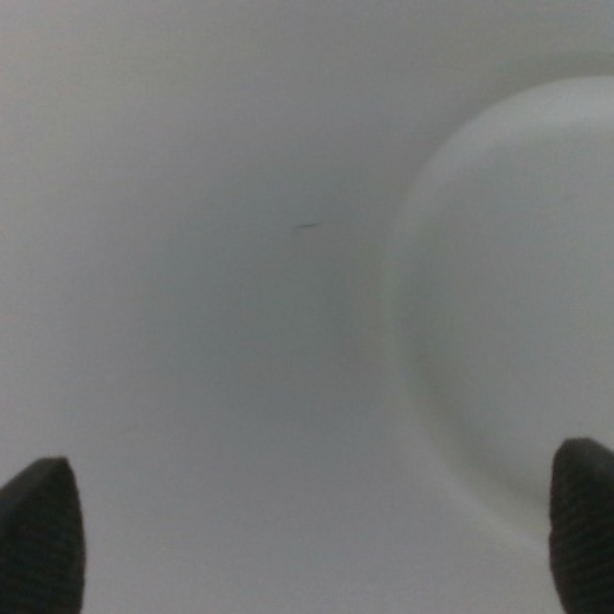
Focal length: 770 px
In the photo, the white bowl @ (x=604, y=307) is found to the right of the gripper.
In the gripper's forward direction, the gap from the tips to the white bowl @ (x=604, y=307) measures 19.0 cm.
